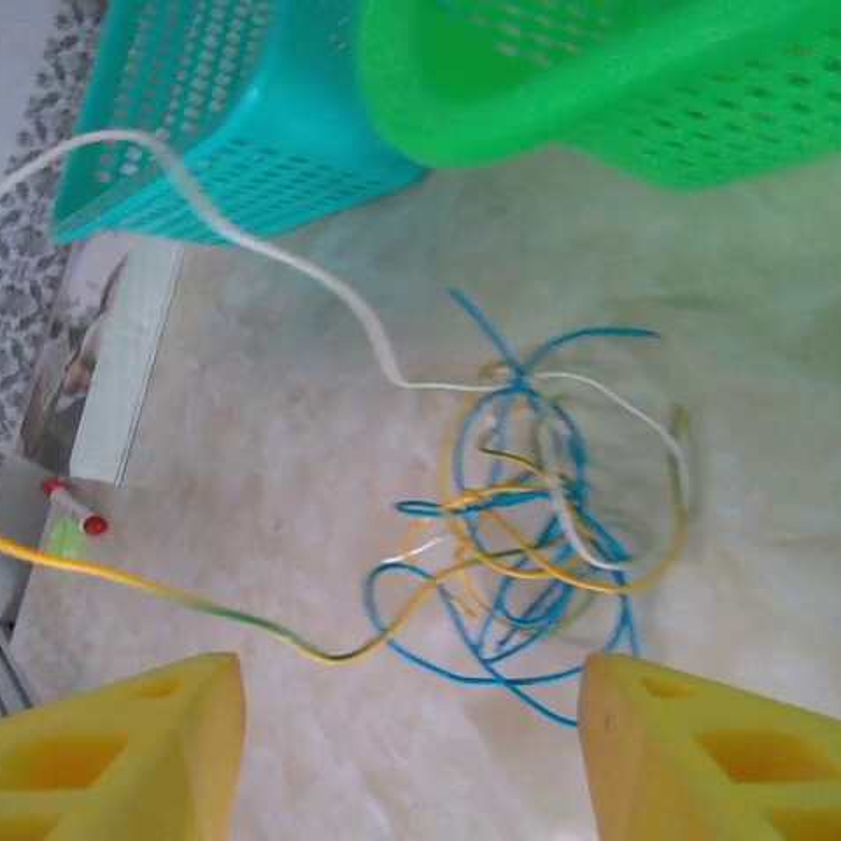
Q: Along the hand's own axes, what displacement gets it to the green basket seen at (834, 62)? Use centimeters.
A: 8.5 to the right, then 7.9 up, then 8.5 forward
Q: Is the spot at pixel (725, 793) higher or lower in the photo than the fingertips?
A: lower
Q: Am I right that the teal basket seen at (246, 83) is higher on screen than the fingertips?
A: yes
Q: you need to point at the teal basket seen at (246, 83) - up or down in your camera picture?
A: up
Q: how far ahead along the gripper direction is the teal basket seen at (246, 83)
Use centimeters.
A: 19.0
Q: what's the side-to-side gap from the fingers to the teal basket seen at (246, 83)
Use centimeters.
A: 5.5 to the left
